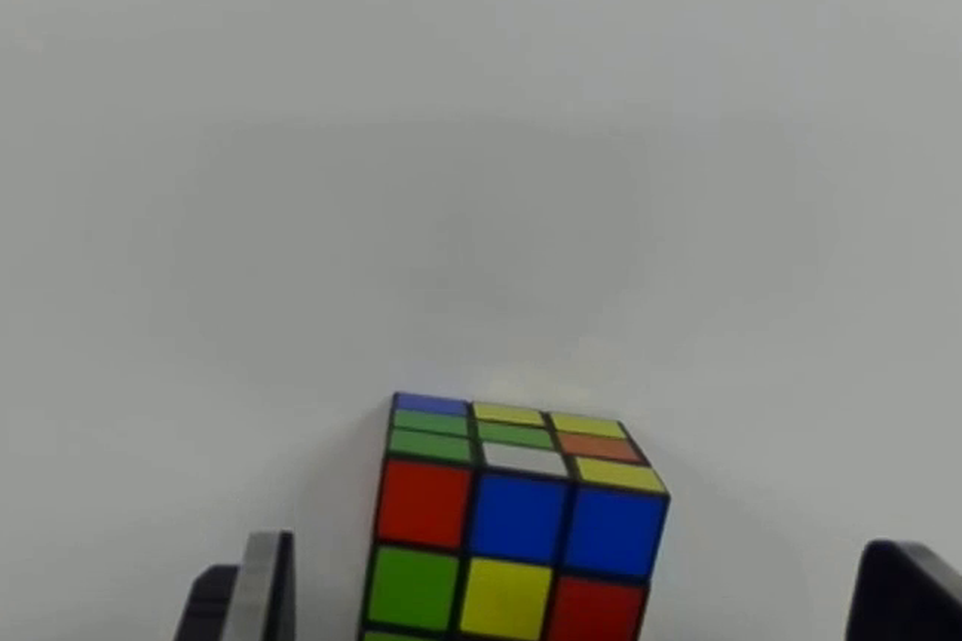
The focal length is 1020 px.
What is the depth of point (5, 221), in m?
0.234
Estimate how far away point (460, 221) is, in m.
0.228
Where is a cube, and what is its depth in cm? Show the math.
Position in the image: (520, 517)
Edge pixels: (371, 544), (649, 585)
Size in the image = √((649 - 371)² + (585 - 544)²) = 281 px
Physical size ≈ 5.3 cm
Depth = focal length × physical size / size in the image = 1020 × 5.3 / 281 = 19.2 cm
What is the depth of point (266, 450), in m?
0.247
